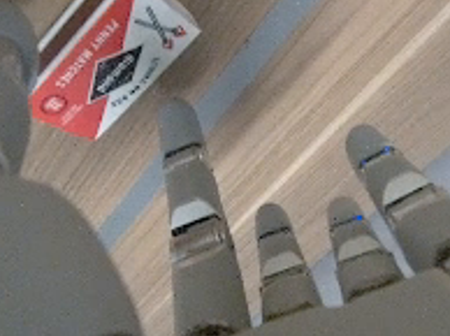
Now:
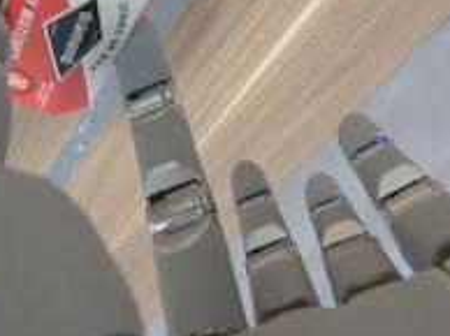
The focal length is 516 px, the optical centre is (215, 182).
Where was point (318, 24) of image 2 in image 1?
[309, 174]
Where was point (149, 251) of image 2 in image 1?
out of view
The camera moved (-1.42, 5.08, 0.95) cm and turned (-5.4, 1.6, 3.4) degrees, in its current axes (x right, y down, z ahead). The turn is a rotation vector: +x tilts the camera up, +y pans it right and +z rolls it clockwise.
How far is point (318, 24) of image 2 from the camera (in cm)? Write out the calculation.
In image 1: (309, 174)
Lens distortion: small, but non-square pixels can throw off triangulation
Depth ≈ 31.5 cm
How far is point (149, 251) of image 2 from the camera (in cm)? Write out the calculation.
In image 1: out of view, so can't triangulate
Depth ≈ 44.6 cm
